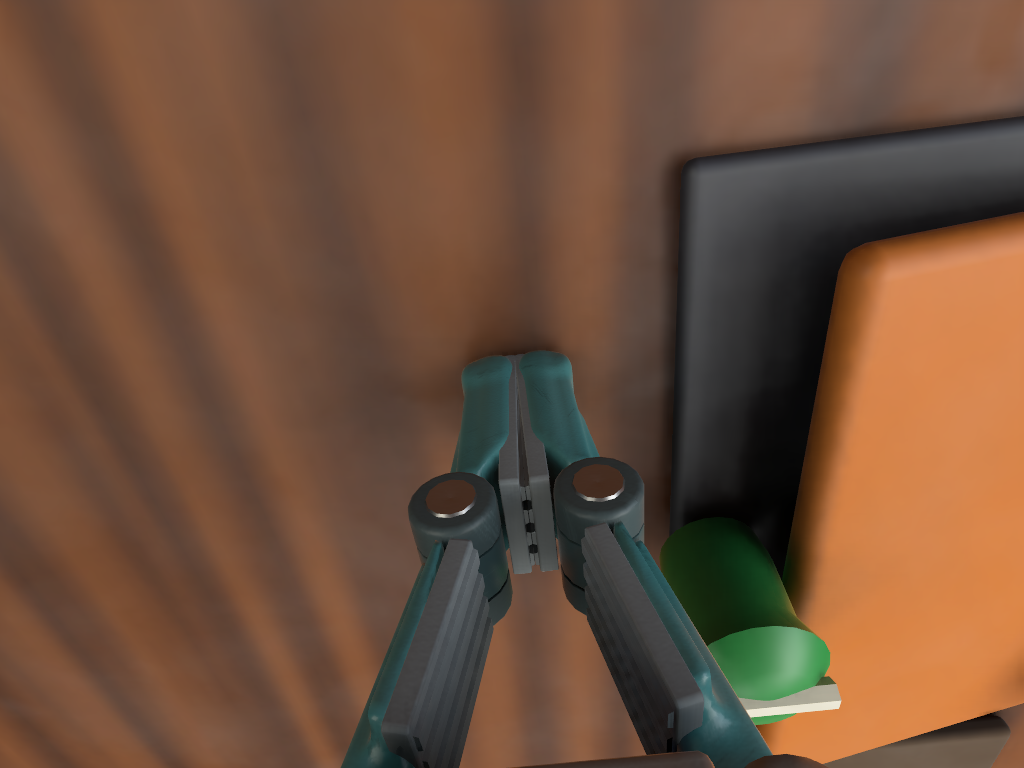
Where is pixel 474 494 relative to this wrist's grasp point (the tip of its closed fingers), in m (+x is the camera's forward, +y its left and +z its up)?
(-0.036, 0.009, -0.008)

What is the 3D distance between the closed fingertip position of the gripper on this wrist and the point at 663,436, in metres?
0.04

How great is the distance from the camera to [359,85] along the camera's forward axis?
11.0cm

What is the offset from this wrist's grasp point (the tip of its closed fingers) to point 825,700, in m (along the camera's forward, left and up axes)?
(-0.011, -0.062, -0.054)

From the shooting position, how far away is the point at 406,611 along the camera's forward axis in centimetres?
8.4

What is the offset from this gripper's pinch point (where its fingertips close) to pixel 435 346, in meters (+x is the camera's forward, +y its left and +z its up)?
(0.003, 0.020, 0.019)

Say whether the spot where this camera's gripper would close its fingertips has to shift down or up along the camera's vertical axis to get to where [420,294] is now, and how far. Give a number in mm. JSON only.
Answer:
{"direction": "up", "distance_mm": 30}

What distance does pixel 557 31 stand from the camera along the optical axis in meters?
0.11

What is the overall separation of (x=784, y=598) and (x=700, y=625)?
0.02 m

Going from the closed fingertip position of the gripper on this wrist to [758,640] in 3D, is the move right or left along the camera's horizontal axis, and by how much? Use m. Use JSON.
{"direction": "right", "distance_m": 0.048}

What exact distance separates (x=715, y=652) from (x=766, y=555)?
3.2 cm

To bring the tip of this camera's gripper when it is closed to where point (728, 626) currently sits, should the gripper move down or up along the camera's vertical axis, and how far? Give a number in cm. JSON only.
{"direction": "down", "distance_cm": 4.1}

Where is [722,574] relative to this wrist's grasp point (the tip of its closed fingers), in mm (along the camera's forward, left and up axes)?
(4, -46, -33)

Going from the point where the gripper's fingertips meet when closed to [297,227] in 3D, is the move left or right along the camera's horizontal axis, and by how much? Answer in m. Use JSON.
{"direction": "left", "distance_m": 0.046}

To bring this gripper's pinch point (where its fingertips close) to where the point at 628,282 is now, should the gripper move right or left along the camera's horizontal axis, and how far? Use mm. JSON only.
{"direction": "right", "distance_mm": 23}

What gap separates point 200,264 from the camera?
0.13 meters

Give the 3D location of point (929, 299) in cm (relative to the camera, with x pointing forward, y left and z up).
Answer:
(10.4, -7.1, 1.4)

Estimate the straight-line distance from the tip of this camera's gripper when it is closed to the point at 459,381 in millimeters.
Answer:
20

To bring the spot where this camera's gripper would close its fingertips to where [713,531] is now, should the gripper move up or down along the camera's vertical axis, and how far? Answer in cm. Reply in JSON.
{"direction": "down", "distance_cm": 2.6}

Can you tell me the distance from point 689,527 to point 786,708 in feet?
0.14
